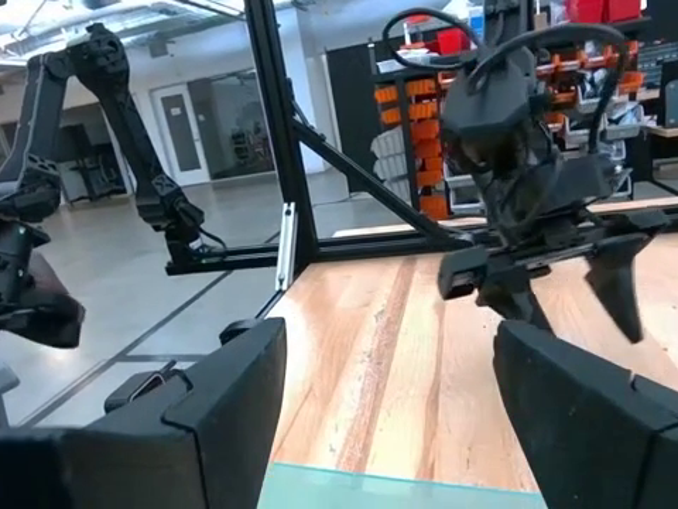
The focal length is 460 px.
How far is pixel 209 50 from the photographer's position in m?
4.890

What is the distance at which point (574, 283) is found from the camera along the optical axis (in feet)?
1.735

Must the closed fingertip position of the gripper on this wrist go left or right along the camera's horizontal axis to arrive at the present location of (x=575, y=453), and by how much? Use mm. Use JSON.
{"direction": "right", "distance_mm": 27}

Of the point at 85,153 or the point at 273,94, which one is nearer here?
the point at 273,94

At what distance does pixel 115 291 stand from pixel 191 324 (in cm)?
114.8

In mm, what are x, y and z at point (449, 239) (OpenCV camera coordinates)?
(169, -23, 696)

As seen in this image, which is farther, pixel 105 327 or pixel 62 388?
pixel 105 327

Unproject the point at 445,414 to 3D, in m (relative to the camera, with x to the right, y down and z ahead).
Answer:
(0.084, 0.126, 0.356)

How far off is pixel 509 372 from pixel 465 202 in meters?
2.299

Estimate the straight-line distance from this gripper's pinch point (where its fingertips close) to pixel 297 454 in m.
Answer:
0.271

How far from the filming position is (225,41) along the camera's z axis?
4.870 metres

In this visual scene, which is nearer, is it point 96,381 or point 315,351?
point 315,351

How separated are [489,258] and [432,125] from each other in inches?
90.67

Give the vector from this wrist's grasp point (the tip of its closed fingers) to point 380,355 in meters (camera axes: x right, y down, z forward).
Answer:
(0.030, 0.082, 0.348)

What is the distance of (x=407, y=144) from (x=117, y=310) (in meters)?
2.191

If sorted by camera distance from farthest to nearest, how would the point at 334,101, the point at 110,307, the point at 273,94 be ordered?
1. the point at 334,101
2. the point at 110,307
3. the point at 273,94

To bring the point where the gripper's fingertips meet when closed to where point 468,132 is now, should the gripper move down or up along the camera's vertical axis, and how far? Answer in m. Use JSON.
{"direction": "up", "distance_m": 0.106}

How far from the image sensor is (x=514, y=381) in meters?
0.093

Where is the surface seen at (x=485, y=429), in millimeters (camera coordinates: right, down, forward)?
(108, 128, 333)

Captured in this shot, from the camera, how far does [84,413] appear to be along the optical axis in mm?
1982

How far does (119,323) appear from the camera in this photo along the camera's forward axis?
113.17 inches

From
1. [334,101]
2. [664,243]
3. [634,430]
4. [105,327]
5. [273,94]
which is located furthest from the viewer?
[334,101]

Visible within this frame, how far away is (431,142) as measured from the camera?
253.5 cm

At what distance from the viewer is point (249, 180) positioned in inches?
205.50

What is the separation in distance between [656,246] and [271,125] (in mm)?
557

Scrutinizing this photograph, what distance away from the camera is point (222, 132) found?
5.058 m
